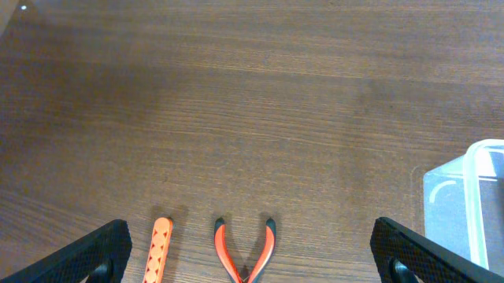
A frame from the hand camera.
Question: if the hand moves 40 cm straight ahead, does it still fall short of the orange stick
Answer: No

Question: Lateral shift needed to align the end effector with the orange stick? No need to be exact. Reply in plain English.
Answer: About 11 cm left, I think.

